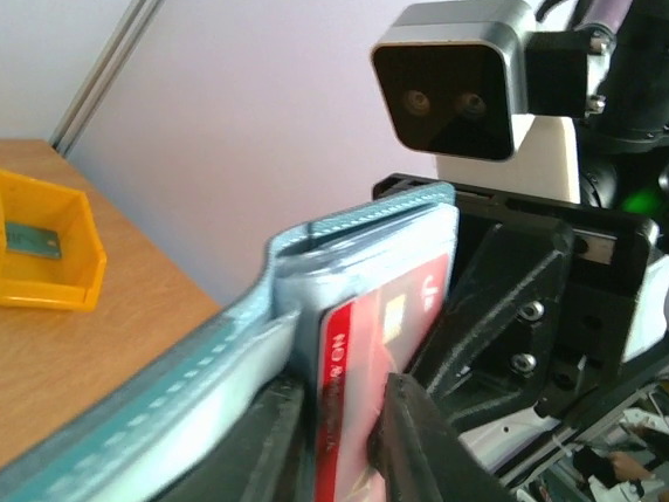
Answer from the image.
<question>Of pixel (x=195, y=128) and pixel (x=81, y=499), which is a longer way from the camera?</question>
<answer>Pixel (x=195, y=128).</answer>
<question>Please report the distance between the lens and pixel (x=337, y=178). A rough figure will do.</question>
<answer>About 76 centimeters.</answer>
<question>What's the depth of pixel (x=351, y=143) in this frame? A rough figure will do.</question>
<answer>About 75 centimeters.</answer>
<question>Need depth of pixel (x=103, y=287) from the camera. A rough figure will do.</question>
<answer>About 66 centimeters.</answer>
<question>What's the depth to pixel (x=125, y=342)? A rough figure will do.</question>
<answer>About 61 centimeters.</answer>
<question>I'm checking: pixel (x=390, y=100) further than 7 centimeters from the camera? Answer yes or no.</question>
<answer>Yes.</answer>
